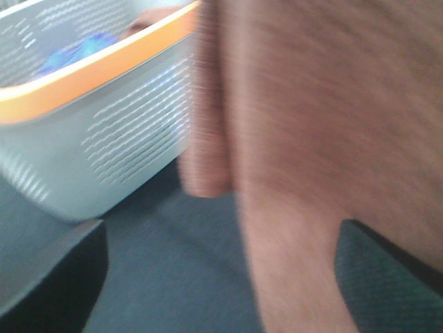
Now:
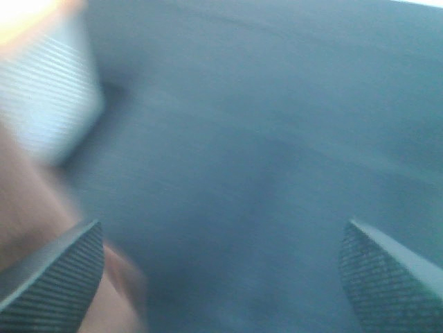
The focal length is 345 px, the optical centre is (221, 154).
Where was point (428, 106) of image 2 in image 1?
out of view
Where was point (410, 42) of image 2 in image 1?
out of view
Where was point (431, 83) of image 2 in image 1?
out of view
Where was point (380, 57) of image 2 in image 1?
out of view
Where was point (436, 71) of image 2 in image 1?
out of view
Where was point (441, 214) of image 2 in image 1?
out of view
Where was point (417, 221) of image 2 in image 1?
out of view
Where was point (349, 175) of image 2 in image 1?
out of view
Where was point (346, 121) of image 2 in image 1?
out of view
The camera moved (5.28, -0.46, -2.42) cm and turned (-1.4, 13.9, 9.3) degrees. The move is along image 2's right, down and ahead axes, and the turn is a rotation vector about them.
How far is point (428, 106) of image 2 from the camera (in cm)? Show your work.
In image 1: out of view, so can't triangulate
Depth ≈ 52.4 cm
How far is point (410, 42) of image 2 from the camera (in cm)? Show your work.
In image 1: out of view, so can't triangulate
Depth ≈ 62.8 cm
